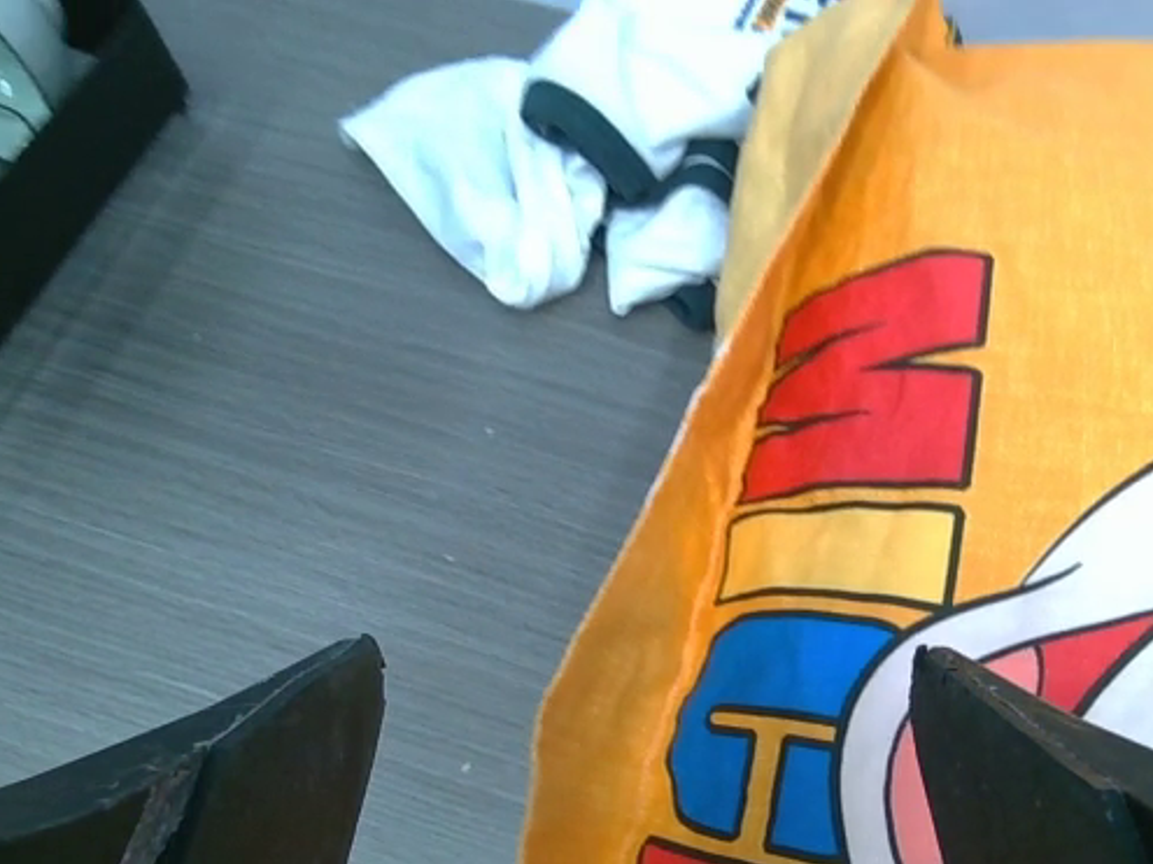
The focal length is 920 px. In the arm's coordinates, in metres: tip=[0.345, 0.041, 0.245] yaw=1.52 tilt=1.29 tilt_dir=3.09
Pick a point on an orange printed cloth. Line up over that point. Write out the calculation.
Orange printed cloth: at (1044, 411)
Going straight down, the gripper lands at: (644, 779)
Gap right in the picture ≈ 0.102 m
Gap up in the picture ≈ 0.084 m
Picture right, in the arm's axes = (cos(yaw), sin(yaw)) = (cos(1.52), sin(1.52)) = (0.051, 0.999)
Picture up, in the arm's axes = (-sin(yaw), cos(yaw)) = (-0.999, 0.051)
Move = gap right × picture right + gap up × picture up = 0.102 × (0.051, 0.999) + 0.084 × (-0.999, 0.051) = (-0.079, 0.106) m
New position = tip + move = (0.345, 0.041) + (-0.079, 0.106) = (0.266, 0.147) m
Length of the move = √((-0.079)² + 0.106²) = 0.132 m
Lined up already (within 0.02 m)? 0.132 ≥ 0.02, so no
